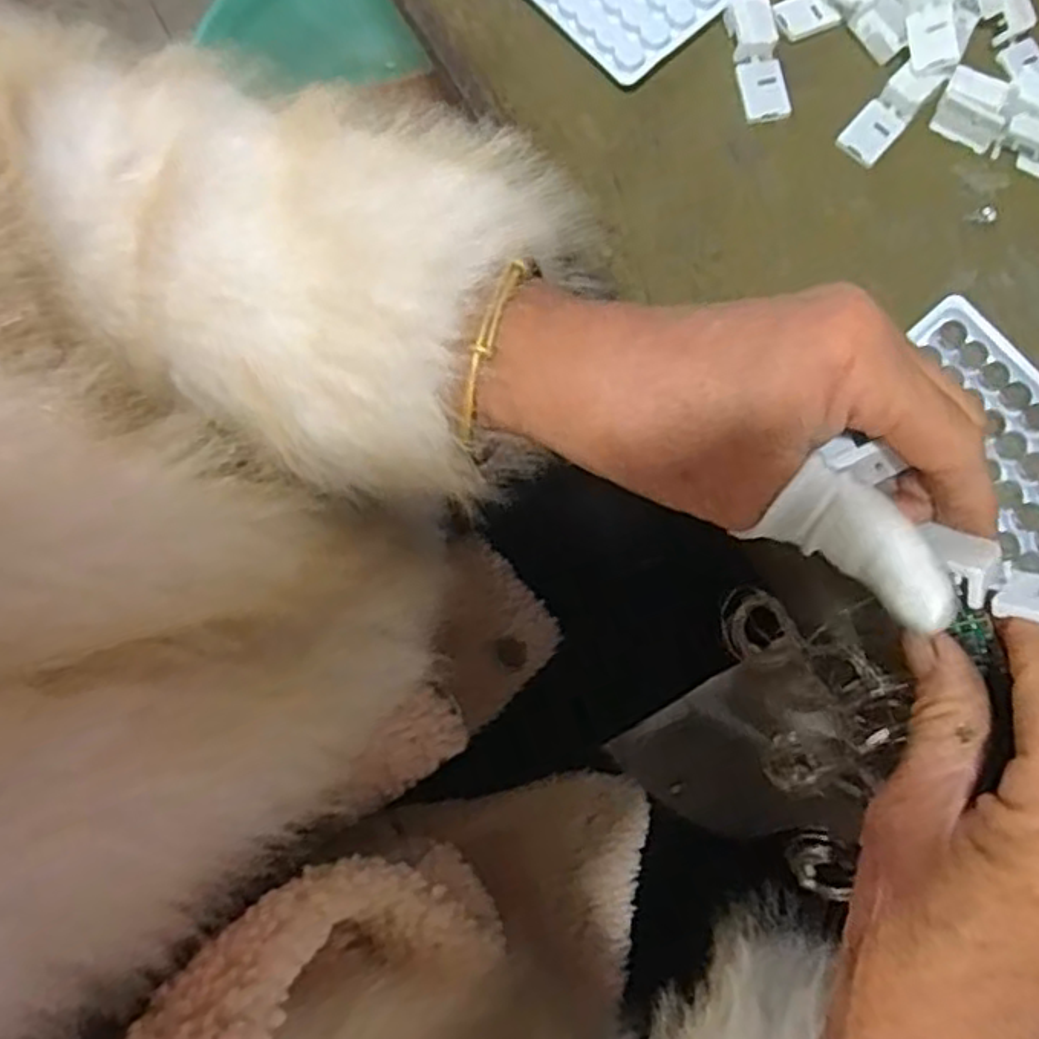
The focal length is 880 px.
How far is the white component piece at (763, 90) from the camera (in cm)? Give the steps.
Endpoints: (754, 57), (771, 121)
Physical span ≈ 2.9 cm
Span in pixels = √((771 − 754)² + (121 − 57)²) = 66 px
Depth = focal length × physical span ÷ span in pixels = 880 × 2.9 ÷ 66 = 38.7 cm
